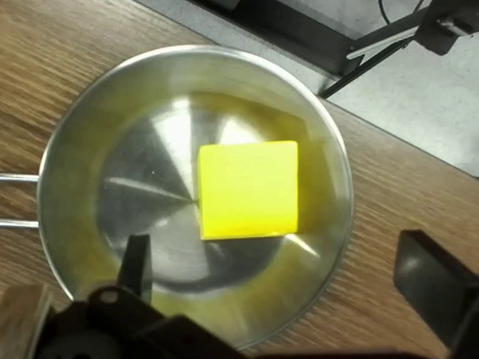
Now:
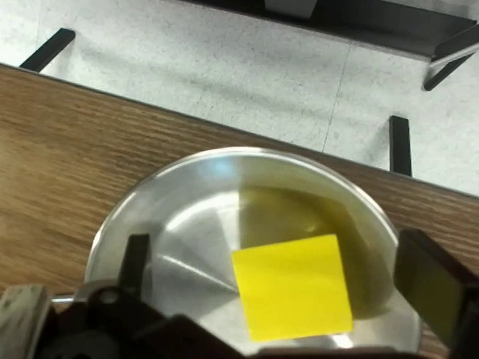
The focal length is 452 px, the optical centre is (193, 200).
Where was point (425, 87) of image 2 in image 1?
[320, 98]
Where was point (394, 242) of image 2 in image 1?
[345, 158]
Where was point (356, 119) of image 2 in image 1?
hidden
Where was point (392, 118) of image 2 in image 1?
hidden
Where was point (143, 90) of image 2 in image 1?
hidden
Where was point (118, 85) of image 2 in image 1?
hidden
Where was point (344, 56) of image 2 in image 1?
[257, 55]
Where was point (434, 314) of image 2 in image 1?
on the gripper
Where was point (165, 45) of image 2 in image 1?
hidden
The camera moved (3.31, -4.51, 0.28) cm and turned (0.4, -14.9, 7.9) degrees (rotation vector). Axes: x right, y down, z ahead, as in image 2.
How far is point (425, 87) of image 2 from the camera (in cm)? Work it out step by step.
Same point in image 1: (320, 98)
Lens distortion: small
Corrected for the turn = (320, 98) rotated by (-0.4, 14.9, -7.9) degrees = (442, 63)
Shift in y = 63 − 87 = -24 px
Pixels from centre = 63 − 200 = -137 px
Depth = (focal length × move down − pixels from centre × move ahead) / shift = (452 × (-4.51) − (-137) × 0.28) / (-24) = (-2038.52 − (-38.36)) / (-24) = -2000.16 / (-24) = 83.3 cm
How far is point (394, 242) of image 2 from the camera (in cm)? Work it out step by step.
Same point in image 1: (345, 158)
Lens distortion: small
Corrected for the turn = (345, 158) rotated by (-0.4, 14.9, -7.9) degrees = (483, 124)
Shift in y = 124 − 242 = -118 px
Pixels from centre = 124 − 200 = -76 px
Depth = (focal length × move down − pixels from centre × move ahead) / shift = (452 × (-4.51) − (-76) × 0.28) / (-118) = (-2038.52 − (-21.28)) / (-118) = -2017.24 / (-118) = 17.1 cm
